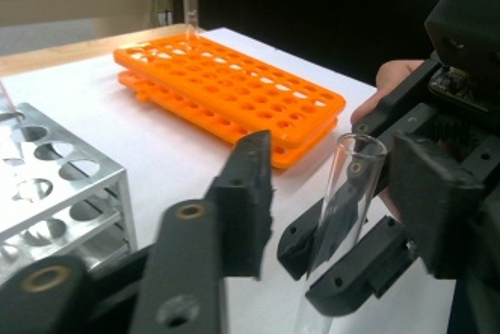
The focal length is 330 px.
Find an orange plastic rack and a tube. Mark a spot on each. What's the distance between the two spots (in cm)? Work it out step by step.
Orange plastic rack: pixel (227, 91), depth ≈ 33.2 cm
Tube: pixel (340, 200), depth ≈ 10.7 cm
Gap in the image plane ≈ 11.6 cm
Depth gap = 33.2 - 10.7 = 22.5 cm
Distance = √(gap in the image plane² + depth gap²) = √(11.6² + 22.5²) = 25.3 cm
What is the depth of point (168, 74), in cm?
33.6
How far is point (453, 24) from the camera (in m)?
0.114
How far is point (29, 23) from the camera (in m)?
1.309
